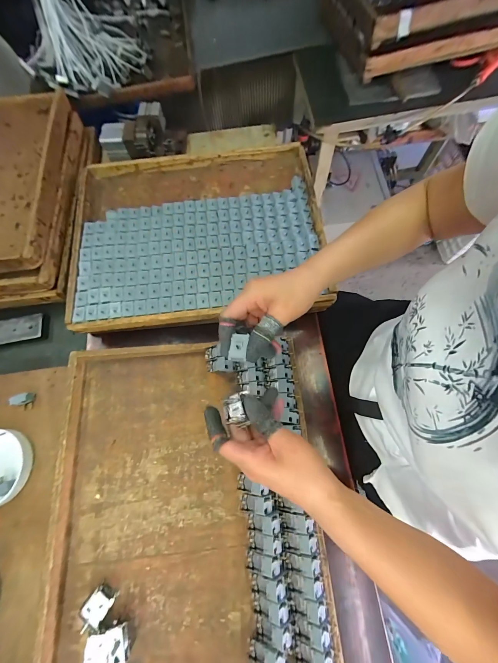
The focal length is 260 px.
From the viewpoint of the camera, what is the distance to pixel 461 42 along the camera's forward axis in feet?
1.920

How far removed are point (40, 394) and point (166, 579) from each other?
372 millimetres

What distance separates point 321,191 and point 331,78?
0.285 m

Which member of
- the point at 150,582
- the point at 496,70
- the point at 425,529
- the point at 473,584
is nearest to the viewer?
the point at 473,584

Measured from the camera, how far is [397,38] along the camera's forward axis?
1.887 feet

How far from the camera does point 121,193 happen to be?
587mm

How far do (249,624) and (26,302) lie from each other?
2.193 feet

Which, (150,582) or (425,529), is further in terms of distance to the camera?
(150,582)

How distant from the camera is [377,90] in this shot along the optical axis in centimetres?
64.8

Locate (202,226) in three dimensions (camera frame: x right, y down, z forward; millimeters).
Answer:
(-94, -215, 533)

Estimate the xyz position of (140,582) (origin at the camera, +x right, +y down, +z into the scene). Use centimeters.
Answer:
(-16.0, 36.8, 38.4)

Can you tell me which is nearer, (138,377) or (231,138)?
(138,377)

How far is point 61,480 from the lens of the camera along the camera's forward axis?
399 mm

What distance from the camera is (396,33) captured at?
56.4 centimetres

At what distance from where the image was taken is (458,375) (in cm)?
21.3

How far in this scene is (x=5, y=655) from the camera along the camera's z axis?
371 mm

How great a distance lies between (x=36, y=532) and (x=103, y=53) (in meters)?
1.042

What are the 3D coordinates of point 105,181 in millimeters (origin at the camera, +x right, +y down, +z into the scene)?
(-323, -339, 590)

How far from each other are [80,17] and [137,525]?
3.474 feet

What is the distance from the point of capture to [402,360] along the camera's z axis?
11.20 inches

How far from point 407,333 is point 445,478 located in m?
0.133

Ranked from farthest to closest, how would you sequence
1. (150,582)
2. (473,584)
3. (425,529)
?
(150,582) → (425,529) → (473,584)

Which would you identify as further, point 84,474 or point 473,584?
point 84,474
